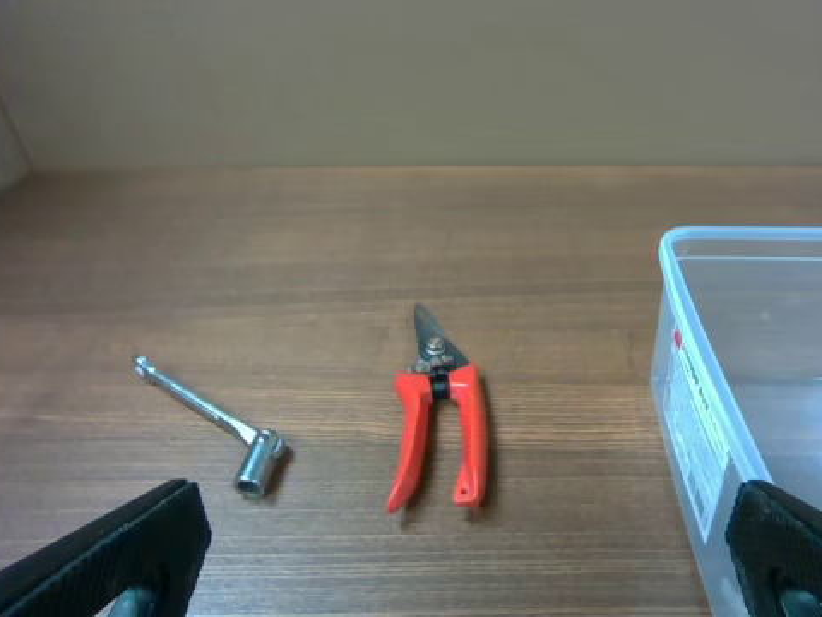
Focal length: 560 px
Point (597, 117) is 5.0 centimetres above the work surface.
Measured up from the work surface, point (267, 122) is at 4.9 centimetres.
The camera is 24.6 centimetres above the work surface.
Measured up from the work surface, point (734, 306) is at 6.2 centimetres.
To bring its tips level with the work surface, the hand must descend 16.1 centimetres.
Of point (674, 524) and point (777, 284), point (674, 524) is lower.
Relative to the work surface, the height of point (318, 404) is 0.0 centimetres.
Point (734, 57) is 10.8 centimetres above the work surface.
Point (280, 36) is 13.5 centimetres above the work surface.
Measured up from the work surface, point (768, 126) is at 4.0 centimetres.
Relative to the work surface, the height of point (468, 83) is 8.6 centimetres.
